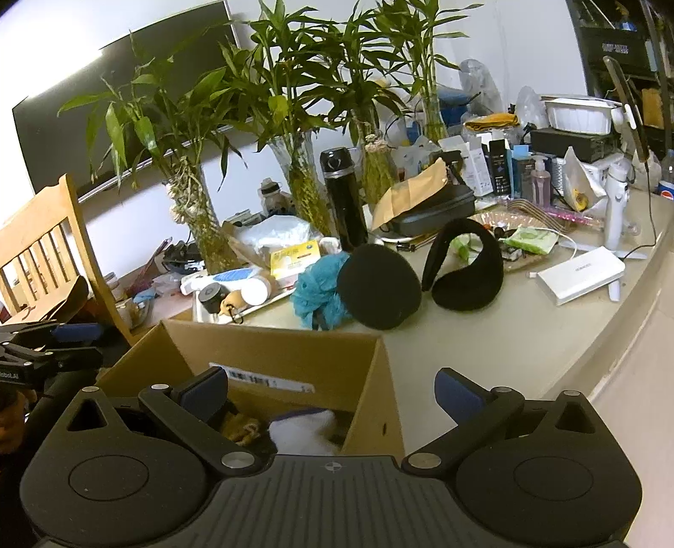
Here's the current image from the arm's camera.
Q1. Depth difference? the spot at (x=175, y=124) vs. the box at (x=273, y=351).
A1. The spot at (x=175, y=124) sits 29.3 centimetres further back.

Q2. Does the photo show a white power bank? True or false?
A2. true

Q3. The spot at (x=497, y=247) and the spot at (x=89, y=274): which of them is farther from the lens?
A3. The spot at (x=89, y=274) is farther.

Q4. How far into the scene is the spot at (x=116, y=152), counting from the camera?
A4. Looks like 48.0 centimetres.

